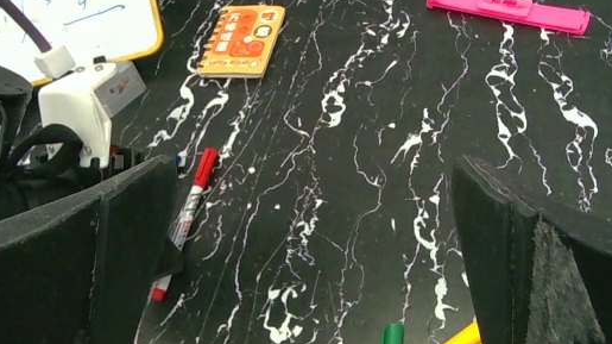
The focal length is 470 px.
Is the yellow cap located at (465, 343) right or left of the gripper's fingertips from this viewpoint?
right
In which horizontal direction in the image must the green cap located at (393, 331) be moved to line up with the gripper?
left
